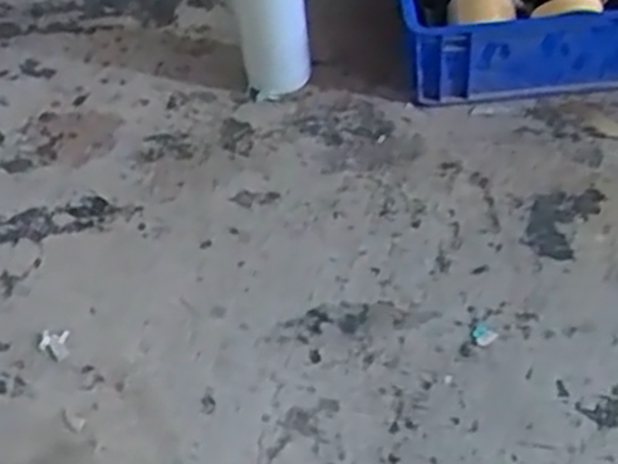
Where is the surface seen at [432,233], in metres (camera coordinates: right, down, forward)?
(0.165, 0.002, 1.255)

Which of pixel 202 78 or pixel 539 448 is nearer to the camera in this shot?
pixel 539 448

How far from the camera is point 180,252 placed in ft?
4.205

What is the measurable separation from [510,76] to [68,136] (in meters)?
0.668

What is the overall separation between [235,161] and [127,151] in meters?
0.168

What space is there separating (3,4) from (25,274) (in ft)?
2.050

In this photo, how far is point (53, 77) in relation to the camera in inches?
59.16

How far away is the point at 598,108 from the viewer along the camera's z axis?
137.4 centimetres

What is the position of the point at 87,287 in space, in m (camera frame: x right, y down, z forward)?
(-0.294, 0.073, 1.254)

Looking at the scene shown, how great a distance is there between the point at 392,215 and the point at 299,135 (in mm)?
215

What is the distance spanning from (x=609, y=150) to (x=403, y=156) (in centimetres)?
29.0

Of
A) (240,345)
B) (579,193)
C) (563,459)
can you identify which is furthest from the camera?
(579,193)

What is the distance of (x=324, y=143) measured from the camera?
1372 mm

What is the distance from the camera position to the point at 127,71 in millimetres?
1509

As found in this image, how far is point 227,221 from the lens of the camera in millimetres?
1295

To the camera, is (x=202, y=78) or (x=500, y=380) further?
(x=202, y=78)

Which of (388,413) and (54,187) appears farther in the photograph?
(54,187)

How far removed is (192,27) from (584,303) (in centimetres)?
79.1

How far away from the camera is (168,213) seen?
1313mm

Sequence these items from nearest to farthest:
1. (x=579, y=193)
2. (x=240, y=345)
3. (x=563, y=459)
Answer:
(x=563, y=459) < (x=240, y=345) < (x=579, y=193)

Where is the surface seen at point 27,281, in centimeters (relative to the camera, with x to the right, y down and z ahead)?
(-37.3, 6.5, 125.1)

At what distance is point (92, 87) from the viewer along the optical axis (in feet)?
4.873

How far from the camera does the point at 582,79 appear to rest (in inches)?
54.34
